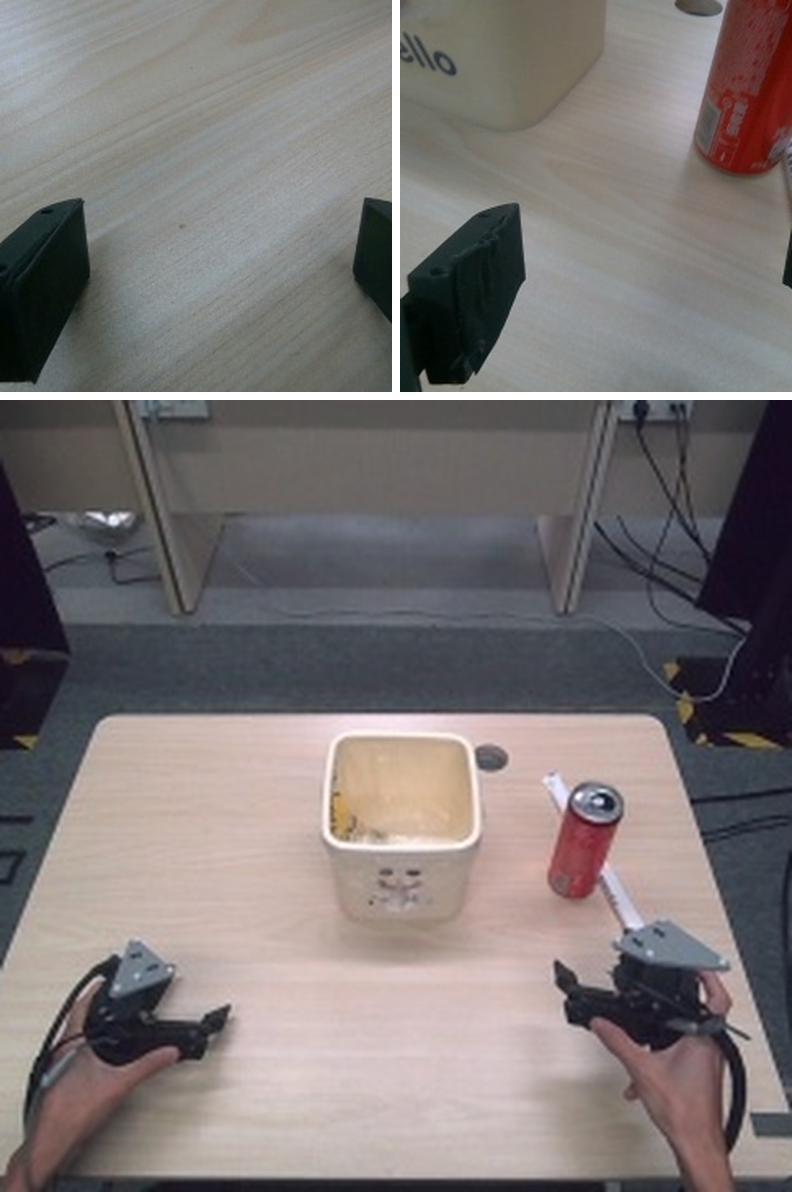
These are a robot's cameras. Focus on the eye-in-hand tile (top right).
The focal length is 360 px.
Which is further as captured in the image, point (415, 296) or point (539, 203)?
point (539, 203)

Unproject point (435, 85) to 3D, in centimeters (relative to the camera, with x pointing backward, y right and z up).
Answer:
(-23.3, -10.2, 7.0)

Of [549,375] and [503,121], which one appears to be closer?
[549,375]

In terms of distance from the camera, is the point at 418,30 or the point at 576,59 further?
the point at 576,59

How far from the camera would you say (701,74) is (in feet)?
0.928

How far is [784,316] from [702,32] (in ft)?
0.877

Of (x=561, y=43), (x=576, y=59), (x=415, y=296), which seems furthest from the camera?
(x=576, y=59)

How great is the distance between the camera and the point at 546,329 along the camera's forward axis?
0.536ft

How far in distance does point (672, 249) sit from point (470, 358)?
0.435ft

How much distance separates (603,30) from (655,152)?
125 mm

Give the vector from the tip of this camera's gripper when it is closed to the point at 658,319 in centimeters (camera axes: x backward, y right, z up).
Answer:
(-5.3, 1.3, -5.1)

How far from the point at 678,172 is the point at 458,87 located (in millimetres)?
146

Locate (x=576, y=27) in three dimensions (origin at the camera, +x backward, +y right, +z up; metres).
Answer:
(-0.241, -0.012, 0.115)

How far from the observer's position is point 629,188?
0.212 m

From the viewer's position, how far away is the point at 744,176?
8.50 inches

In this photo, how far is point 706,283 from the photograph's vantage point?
0.573ft

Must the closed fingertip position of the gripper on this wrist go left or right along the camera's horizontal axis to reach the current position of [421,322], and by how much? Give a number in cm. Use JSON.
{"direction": "left", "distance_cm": 4.8}

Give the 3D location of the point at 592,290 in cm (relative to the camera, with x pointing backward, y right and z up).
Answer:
(-17.4, -0.2, -4.6)

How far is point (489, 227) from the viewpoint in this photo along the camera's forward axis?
0.084 m

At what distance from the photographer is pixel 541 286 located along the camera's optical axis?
176 mm

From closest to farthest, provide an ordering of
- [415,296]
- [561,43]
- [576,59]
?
[415,296] → [561,43] → [576,59]

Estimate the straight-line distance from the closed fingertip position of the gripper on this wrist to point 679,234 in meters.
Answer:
0.087

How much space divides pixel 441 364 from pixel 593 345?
0.099 metres

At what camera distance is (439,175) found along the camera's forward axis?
0.722 feet

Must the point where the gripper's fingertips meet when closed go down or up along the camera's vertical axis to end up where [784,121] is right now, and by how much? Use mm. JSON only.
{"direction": "up", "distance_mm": 46}

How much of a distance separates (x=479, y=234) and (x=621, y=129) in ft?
0.580

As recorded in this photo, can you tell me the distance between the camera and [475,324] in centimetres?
7.3
